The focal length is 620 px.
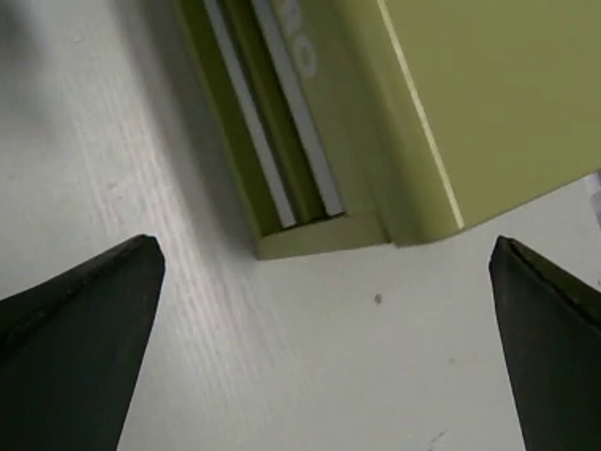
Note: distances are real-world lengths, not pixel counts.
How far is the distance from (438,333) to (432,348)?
0.012m

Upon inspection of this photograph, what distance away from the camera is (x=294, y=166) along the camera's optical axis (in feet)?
1.077

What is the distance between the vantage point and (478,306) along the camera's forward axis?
1.492ft

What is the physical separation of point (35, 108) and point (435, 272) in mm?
281

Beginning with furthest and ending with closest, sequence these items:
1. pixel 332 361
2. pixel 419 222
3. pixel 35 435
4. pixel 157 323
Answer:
pixel 332 361 → pixel 157 323 → pixel 419 222 → pixel 35 435

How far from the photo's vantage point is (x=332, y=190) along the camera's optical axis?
27.4cm

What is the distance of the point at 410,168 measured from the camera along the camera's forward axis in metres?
0.212

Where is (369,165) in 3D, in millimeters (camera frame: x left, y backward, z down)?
(-26, -233, -23)

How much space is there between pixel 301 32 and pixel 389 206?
0.262 feet

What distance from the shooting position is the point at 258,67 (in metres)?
0.326

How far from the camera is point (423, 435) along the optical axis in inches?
16.93

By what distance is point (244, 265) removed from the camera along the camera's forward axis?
0.398 m

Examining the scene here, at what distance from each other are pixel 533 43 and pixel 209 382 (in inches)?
10.53

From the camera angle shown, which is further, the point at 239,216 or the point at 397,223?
the point at 239,216

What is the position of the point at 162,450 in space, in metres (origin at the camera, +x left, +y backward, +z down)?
(0.079, -0.372, 0.129)

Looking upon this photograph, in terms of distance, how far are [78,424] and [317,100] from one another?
0.560 feet

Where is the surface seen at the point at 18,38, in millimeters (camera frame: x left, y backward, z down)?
(163, -364, -108)

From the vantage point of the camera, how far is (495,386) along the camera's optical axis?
0.454 m

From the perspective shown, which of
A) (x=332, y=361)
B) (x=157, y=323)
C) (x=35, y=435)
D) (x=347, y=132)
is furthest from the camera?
(x=332, y=361)

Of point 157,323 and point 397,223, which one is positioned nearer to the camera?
point 397,223

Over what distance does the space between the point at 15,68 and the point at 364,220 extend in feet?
0.776

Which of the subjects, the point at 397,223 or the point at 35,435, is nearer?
the point at 35,435

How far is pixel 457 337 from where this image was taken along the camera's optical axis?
1.464 feet
